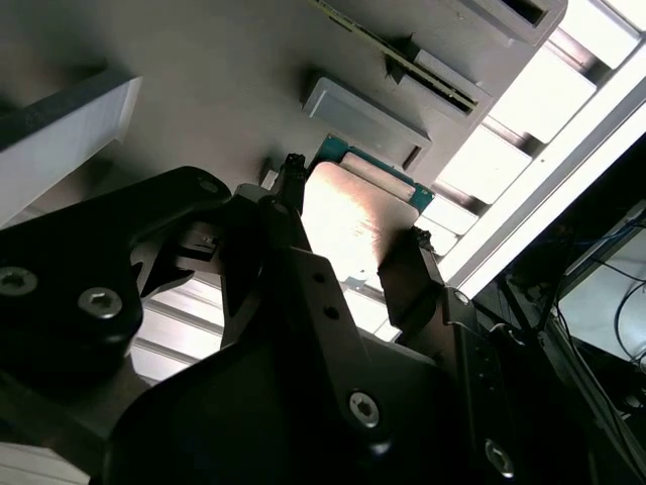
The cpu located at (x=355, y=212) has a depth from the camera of 14.9 centimeters.
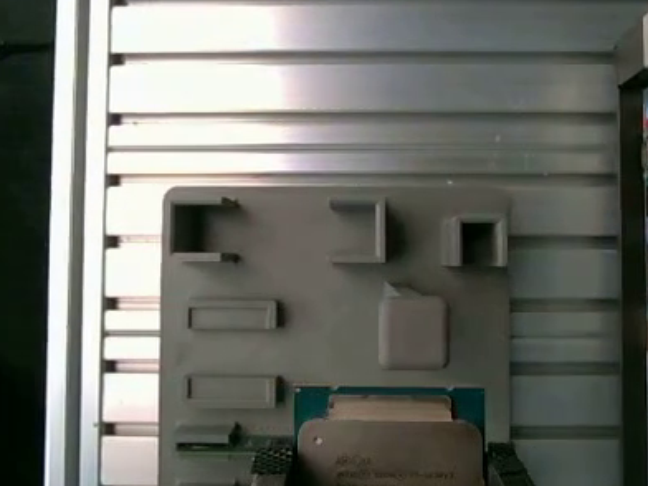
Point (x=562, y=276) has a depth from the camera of 41.1 centimeters.
